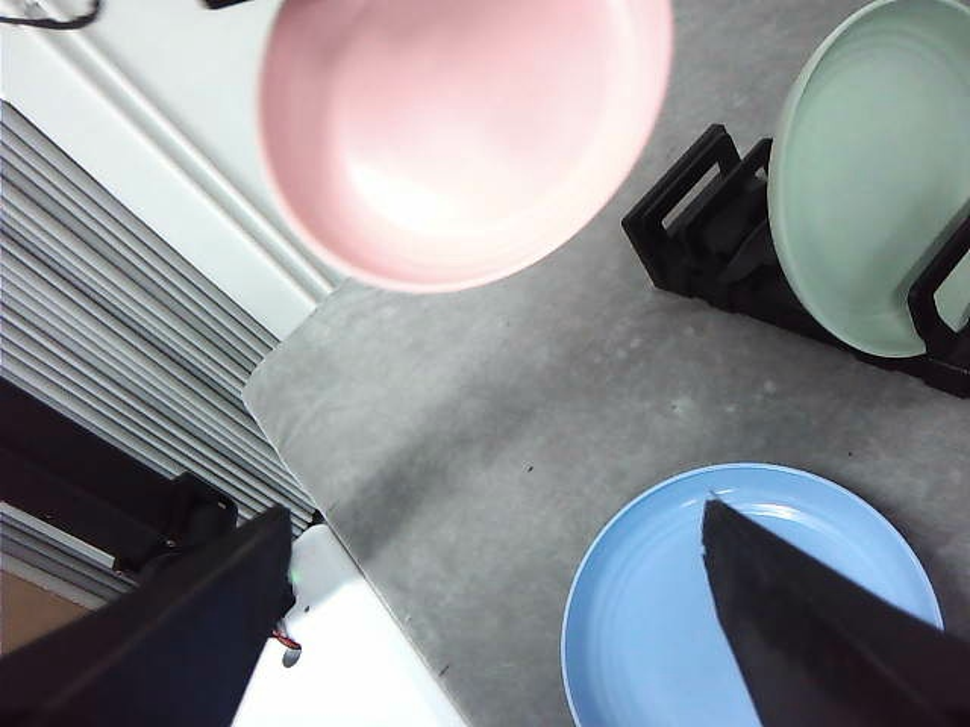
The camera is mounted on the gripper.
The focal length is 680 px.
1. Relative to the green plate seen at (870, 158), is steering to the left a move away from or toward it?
Away from.
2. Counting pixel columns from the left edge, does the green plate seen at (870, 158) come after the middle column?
Yes.
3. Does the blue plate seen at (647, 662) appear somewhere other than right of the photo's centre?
No.
